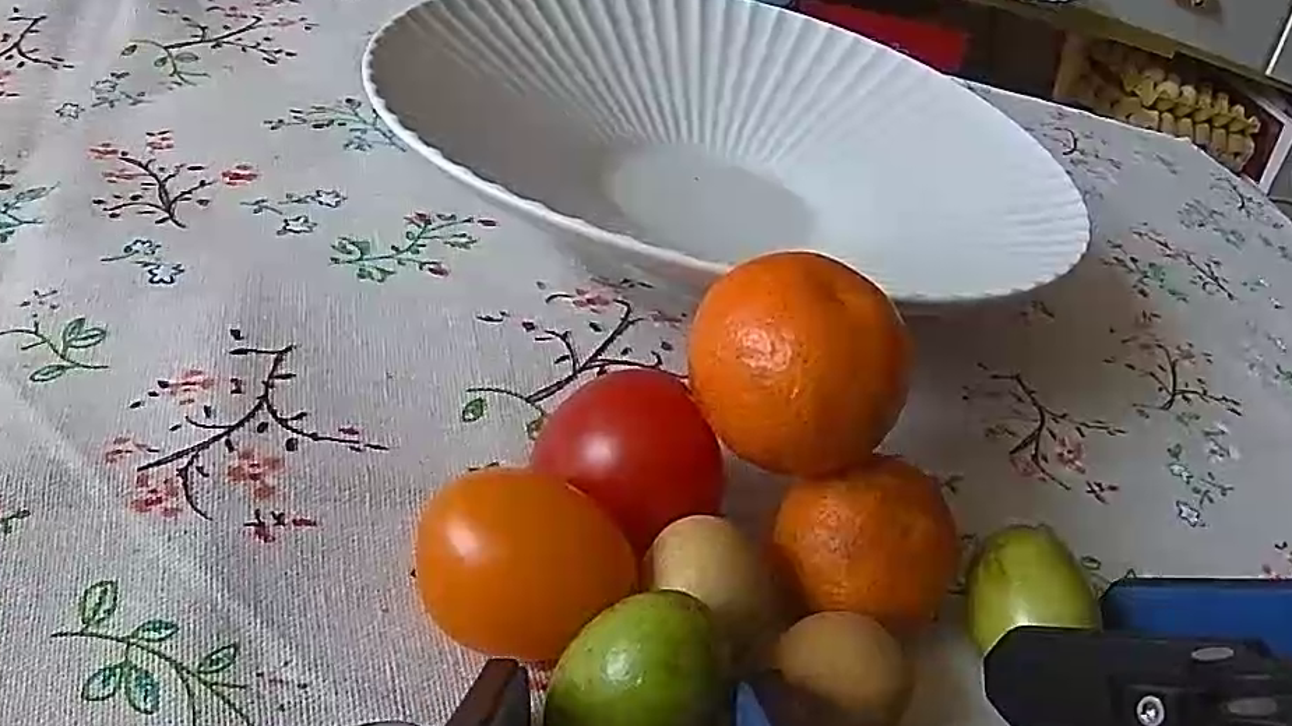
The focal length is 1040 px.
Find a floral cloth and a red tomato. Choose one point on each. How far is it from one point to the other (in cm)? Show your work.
Floral cloth: pixel (20, 360), depth ≈ 19.9 cm
Red tomato: pixel (633, 443), depth ≈ 18.5 cm
Gap across the image ≈ 13.5 cm
Depth gap = 19.9 - 18.5 = 1.4 cm
Total distance = √(gap across the image² + depth gap²) = √(13.5² + 1.4²) = 13.6 cm
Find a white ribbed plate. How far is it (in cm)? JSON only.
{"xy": [687, 134], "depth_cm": 33.2}
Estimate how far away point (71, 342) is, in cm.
20.7
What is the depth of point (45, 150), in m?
0.265
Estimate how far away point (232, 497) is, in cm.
18.5
